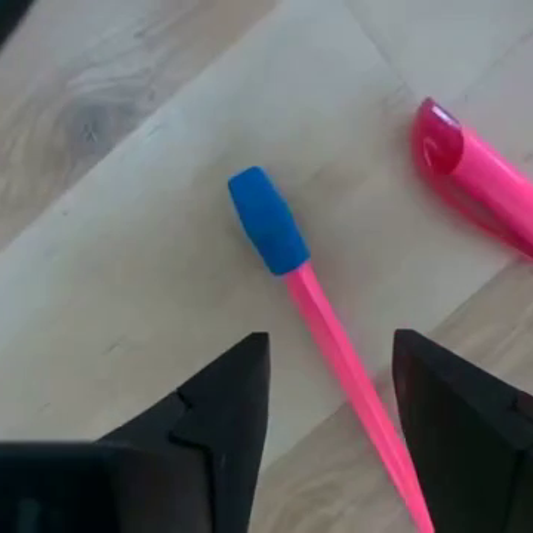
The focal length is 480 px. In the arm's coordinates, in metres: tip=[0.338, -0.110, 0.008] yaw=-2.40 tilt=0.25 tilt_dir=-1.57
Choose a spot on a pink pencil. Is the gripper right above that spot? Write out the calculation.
Pink pencil: pixel (323, 333)
Spot straight below the gripper: (323, 340)
Error right in the picture ≈ 0.000 m
Error up in the picture ≈ 0.001 m
Picture right, in the arm's axes = (cos(yaw), sin(yaw)) = (cos(-2.40), sin(-2.40)) = (-0.737, -0.675)
Picture up, in the arm's axes = (-sin(yaw), cos(yaw)) = (0.675, -0.737)
Move = error right × picture right + error up × picture up = 0.000 × (-0.737, -0.675) + 0.001 × (0.675, -0.737) = (0.001, -0.001) m
New position = tip + move = (0.338, -0.110) + (0.001, -0.001) = (0.339, -0.111) m
Distance to move = √(0.001² + (-0.001)²) = 0.001 m
Lined up (within 0.02 m)? 0.001 < 0.02, so yes
